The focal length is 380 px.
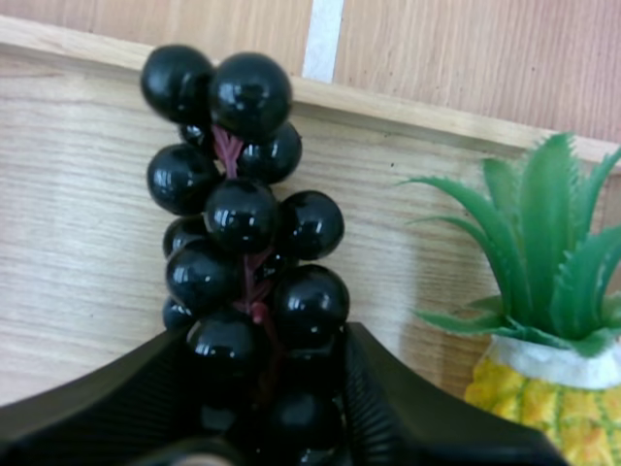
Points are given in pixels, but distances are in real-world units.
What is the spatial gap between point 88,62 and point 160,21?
0.036 m

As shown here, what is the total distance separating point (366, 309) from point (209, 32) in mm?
122

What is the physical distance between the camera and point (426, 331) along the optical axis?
0.483ft

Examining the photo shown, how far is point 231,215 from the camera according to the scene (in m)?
0.103

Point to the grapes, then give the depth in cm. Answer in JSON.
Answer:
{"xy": [244, 223], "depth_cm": 10.3}

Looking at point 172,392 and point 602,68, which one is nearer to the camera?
point 172,392

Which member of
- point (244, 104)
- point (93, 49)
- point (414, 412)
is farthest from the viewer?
point (93, 49)

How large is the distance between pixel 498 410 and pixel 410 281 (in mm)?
54

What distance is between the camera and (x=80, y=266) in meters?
0.134

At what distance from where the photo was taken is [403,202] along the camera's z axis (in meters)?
0.144

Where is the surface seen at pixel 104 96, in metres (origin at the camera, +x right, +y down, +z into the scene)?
(-0.074, -0.050, 0.132)

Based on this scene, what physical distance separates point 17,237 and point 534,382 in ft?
0.562

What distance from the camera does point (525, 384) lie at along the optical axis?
0.332 ft

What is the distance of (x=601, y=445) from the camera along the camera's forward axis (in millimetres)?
92

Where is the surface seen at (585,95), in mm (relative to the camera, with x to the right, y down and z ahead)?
(114, -59, 156)

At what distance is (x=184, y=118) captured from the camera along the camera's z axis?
11.1 centimetres

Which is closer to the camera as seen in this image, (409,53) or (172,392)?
(172,392)

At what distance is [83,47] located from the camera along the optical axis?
11.7cm
